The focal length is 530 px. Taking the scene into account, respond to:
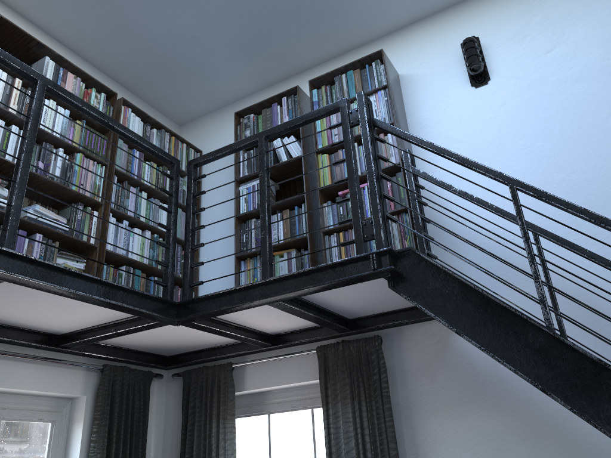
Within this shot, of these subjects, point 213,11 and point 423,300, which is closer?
point 423,300

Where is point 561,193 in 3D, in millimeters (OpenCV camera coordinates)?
(1363, -76, 2818)

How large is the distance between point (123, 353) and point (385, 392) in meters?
1.69

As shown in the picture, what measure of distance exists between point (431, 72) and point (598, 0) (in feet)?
3.36

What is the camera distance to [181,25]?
3.64 metres

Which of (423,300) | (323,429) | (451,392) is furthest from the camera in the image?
(323,429)

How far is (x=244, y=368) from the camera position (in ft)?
11.2

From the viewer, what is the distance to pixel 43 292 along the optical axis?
92.0 inches

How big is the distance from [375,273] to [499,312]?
19.3 inches

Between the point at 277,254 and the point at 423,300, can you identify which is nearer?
the point at 423,300

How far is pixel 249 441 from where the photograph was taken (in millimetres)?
3381

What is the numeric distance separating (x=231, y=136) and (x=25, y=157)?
2.26 meters

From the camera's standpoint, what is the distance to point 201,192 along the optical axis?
2.88m

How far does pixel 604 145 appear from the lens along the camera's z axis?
9.17 feet

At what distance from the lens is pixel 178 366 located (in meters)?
3.64

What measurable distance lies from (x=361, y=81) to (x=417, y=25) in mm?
679

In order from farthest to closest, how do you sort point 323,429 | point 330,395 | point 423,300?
point 323,429 > point 330,395 > point 423,300

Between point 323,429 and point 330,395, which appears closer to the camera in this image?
point 330,395

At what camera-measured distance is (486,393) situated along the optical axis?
2647 mm

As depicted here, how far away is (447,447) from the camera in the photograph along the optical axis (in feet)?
8.69

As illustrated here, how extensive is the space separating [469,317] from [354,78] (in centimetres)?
200

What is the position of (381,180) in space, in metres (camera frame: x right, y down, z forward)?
(0.35, -0.12, 2.41)

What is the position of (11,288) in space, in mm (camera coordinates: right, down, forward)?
(-1262, 349, 2271)
